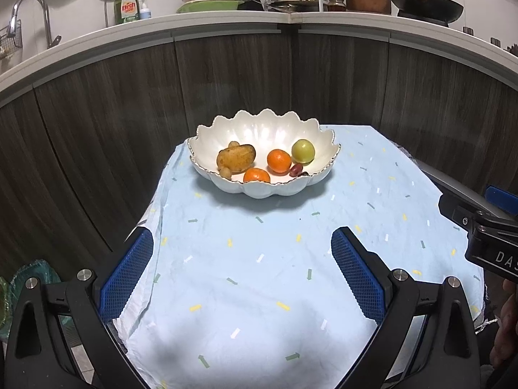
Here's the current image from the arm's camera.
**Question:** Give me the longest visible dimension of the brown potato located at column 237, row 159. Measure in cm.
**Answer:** 7.3 cm

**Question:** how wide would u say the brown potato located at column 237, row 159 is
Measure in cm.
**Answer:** 4.9 cm

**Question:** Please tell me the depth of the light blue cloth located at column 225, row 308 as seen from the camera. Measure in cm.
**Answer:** 21.0 cm

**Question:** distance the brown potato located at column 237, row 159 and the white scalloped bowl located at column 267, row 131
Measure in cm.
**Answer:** 15.1 cm

